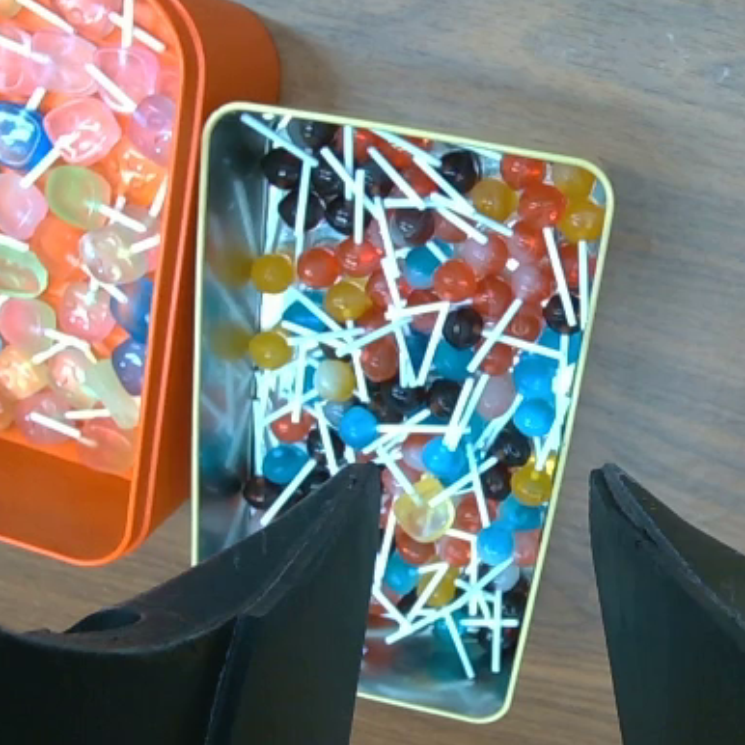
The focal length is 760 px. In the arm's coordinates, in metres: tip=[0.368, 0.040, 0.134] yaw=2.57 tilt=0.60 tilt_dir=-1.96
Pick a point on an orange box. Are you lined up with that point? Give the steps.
Orange box: pixel (2, 489)
Spot straight below the gripper: (524, 352)
Offset right in the picture ≈ -0.189 m
Offset up in the picture ≈ -0.054 m
Picture right, in the arm's axes = (cos(yaw), sin(yaw)) = (cos(2.57), sin(2.57)) = (-0.841, 0.541)
Picture up, in the arm's axes = (-sin(yaw), cos(yaw)) = (-0.541, -0.841)
Move = offset right * picture right + offset up * picture up = -0.189 * (-0.841, 0.541) + (-0.054) * (-0.541, -0.841) = (0.188, -0.057) m
New position = tip + move = (0.368, 0.040) + (0.188, -0.057) = (0.556, -0.017) m
Distance to move = sqrt(0.188^2 + (-0.057)^2) = 0.196 m
Lined up (within 0.02 m)? 0.196 >= 0.02, so no
